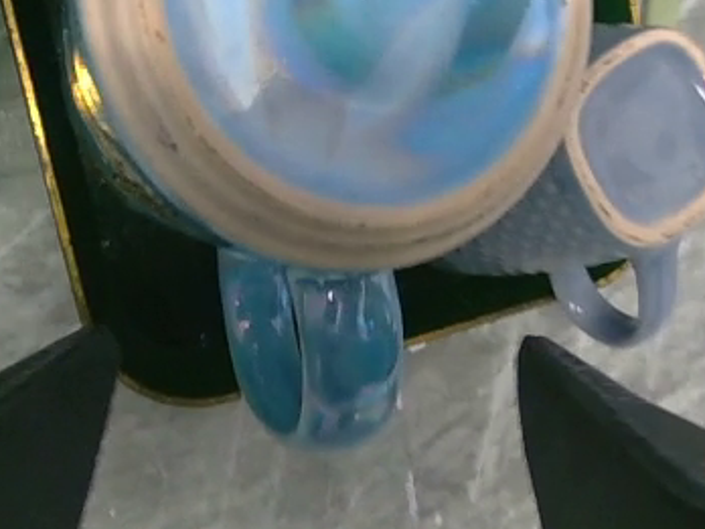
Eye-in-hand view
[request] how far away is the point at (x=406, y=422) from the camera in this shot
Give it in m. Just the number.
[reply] 0.259
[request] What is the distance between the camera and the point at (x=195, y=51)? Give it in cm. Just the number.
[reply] 10.6
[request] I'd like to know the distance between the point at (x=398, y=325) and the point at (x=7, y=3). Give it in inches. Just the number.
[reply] 4.7
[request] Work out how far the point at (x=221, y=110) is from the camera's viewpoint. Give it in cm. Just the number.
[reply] 10.8
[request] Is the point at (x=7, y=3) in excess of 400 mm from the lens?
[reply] no
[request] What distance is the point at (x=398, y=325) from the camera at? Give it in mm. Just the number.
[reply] 144
